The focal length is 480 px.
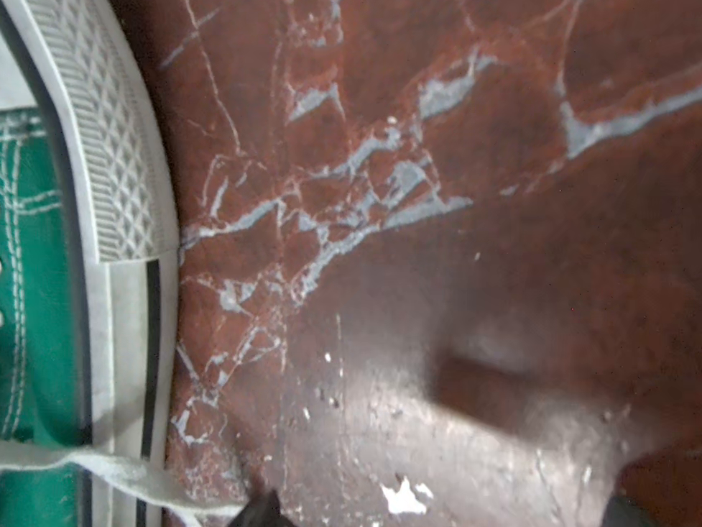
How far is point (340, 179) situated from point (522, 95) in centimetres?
4.6

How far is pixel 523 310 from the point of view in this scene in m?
0.094

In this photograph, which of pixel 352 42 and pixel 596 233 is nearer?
pixel 596 233

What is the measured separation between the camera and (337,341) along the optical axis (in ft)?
0.413

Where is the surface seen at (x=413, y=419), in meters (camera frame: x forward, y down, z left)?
(0.116, 0.034, -0.016)

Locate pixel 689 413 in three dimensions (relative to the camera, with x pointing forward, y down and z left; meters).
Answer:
(0.079, 0.025, -0.060)

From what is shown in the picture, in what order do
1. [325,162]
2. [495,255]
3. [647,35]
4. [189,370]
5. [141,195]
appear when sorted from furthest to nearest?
[189,370], [141,195], [325,162], [495,255], [647,35]

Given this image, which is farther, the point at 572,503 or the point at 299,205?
the point at 299,205

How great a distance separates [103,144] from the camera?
0.135m

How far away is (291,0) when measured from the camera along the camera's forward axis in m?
0.114

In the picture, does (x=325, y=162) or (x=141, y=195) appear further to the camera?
(x=141, y=195)

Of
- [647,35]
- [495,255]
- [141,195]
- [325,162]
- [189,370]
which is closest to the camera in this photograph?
[647,35]

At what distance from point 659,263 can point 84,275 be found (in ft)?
0.451

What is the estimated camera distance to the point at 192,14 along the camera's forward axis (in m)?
0.134

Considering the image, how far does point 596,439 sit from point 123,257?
0.125 metres

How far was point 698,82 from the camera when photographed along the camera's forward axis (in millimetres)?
68

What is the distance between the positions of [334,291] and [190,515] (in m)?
0.105

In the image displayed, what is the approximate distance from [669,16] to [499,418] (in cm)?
7.8

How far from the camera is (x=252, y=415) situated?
152 mm

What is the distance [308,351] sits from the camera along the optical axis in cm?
13.3

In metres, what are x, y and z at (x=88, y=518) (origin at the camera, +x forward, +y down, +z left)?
(0.165, 0.071, 0.076)

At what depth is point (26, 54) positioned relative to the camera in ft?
0.421
